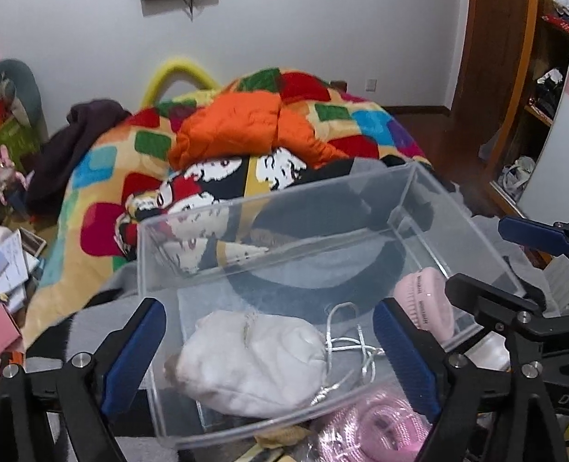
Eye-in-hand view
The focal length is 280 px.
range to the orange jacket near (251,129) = 386 millimeters
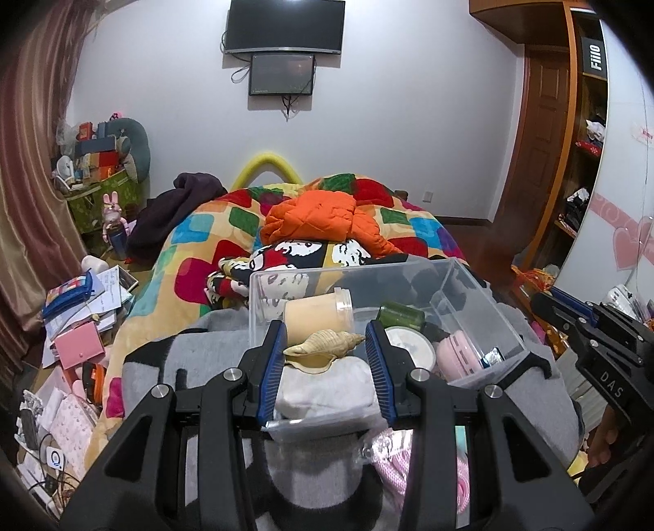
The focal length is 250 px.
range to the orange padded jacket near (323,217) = 458 millimeters
